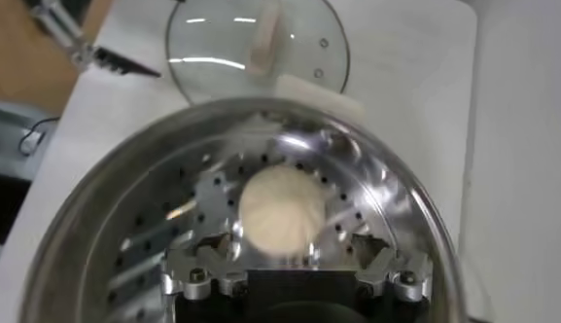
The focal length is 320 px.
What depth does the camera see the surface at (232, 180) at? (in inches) 11.6
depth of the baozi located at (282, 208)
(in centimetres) 25.2
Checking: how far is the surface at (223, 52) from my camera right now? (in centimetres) 47.9
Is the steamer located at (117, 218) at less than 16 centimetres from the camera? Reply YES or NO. NO
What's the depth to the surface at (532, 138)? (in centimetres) 42.0
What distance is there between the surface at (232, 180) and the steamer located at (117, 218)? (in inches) 4.0
